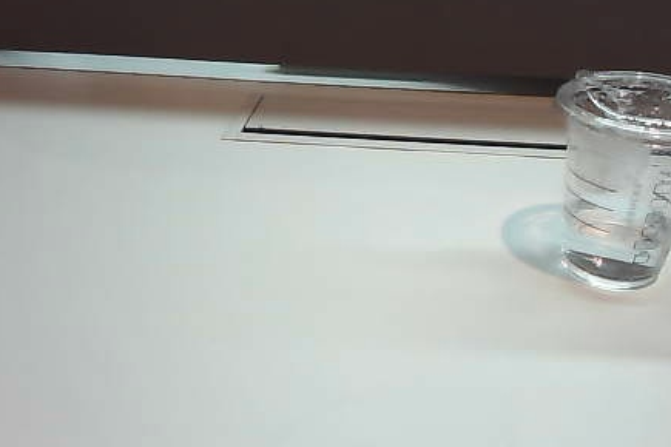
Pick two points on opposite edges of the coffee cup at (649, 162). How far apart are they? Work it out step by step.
True span ≈ 12.7 cm
Edge pixels: (649, 73), (649, 284)
Apparent span = 284 − 73 = 211 px
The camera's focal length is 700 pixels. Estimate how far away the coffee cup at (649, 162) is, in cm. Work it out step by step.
Depth = focal length × true span / apparent span = 700 × 12.7 / 211 = 42.1 cm
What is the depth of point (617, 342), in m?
0.385
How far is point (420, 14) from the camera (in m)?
0.715
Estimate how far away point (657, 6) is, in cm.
68.4
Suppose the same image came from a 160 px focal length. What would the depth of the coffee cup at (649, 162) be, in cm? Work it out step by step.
Depth = focal length × true span / apparent span = 160 × 12.7 / 211 = 9.6 cm
